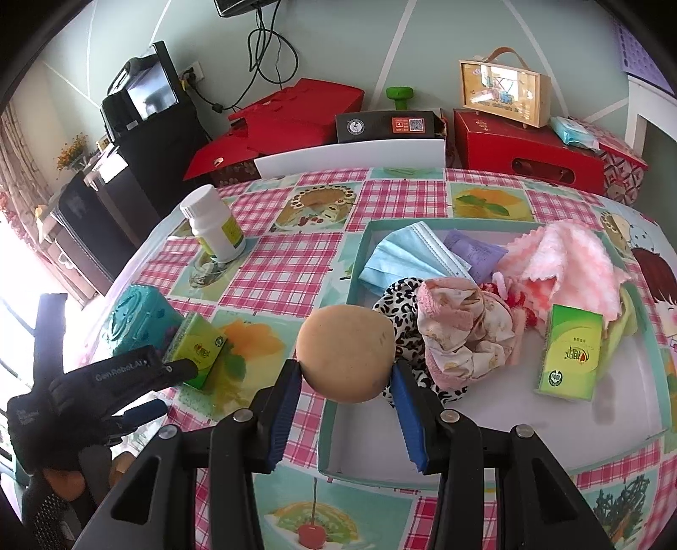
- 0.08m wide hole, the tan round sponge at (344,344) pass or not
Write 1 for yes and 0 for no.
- 1
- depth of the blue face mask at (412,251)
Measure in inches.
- ~8.4in
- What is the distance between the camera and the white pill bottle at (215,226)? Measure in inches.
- ~11.3in
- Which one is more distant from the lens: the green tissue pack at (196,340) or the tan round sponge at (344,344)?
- The green tissue pack
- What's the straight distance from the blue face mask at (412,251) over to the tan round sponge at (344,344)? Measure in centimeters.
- ~13.2cm
